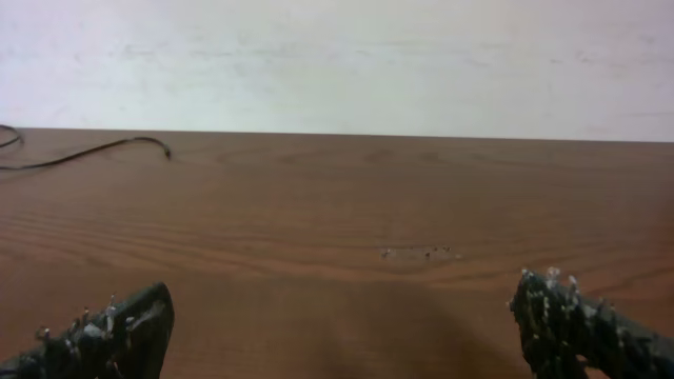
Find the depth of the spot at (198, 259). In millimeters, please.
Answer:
The depth is 350 millimeters.
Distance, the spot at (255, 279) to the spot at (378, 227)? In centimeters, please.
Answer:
That's roughly 14.8 centimeters.
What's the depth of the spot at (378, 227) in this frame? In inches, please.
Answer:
Depth: 15.4 inches.
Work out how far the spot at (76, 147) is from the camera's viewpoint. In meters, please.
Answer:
I'd say 0.581 meters.
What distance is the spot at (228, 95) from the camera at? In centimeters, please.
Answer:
Around 60.7 centimeters.
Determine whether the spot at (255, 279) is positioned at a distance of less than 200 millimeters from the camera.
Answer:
No
